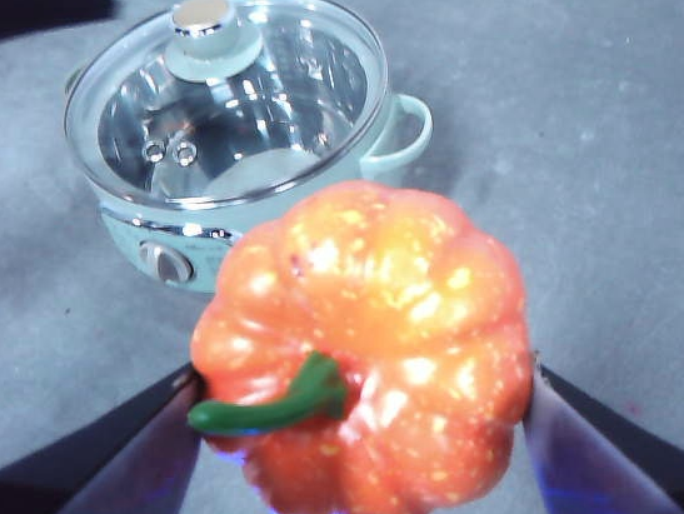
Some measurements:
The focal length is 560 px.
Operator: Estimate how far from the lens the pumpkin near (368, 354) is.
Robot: 4.8 inches.
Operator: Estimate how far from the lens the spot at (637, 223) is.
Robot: 18.6 inches.
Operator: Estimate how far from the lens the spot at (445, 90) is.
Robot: 23.7 inches.
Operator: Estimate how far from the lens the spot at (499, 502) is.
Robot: 14.3 inches.
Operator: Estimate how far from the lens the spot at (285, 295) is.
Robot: 4.9 inches.
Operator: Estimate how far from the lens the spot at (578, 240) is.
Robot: 18.5 inches.
